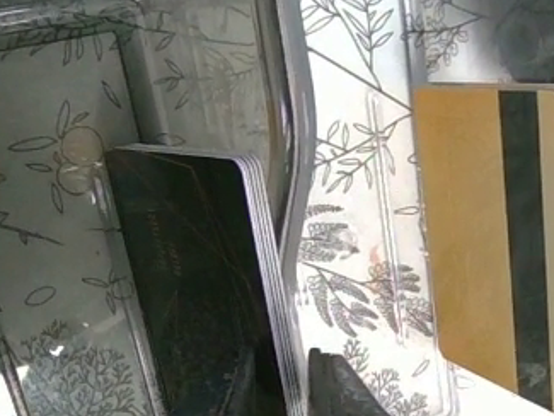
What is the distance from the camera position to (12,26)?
0.167 m

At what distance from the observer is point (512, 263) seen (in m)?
0.187

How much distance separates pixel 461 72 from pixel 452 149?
0.033 m

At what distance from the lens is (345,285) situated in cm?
21.7

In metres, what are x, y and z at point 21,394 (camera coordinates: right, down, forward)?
(-0.063, 0.046, 0.179)

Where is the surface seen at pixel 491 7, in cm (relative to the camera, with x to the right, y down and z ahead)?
(5.9, -5.5, 20.6)

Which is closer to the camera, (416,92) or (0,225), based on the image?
(0,225)

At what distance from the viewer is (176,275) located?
0.498 ft

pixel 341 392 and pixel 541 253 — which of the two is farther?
pixel 541 253

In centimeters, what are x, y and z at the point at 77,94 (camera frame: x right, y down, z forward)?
(-4.6, -2.6, 17.5)

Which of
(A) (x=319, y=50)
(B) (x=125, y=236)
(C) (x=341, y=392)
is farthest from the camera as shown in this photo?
(A) (x=319, y=50)

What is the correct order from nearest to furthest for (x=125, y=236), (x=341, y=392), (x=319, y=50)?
(x=341, y=392)
(x=125, y=236)
(x=319, y=50)

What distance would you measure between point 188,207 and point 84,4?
0.064 m

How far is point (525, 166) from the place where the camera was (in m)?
0.176

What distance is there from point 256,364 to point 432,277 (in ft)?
0.354

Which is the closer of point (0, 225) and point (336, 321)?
point (0, 225)

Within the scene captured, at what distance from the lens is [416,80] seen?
216 mm

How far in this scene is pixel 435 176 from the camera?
211 mm

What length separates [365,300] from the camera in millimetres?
221

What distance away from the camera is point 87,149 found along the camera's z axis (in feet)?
0.582

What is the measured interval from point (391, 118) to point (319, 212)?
35 mm

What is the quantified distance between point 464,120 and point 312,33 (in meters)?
0.046
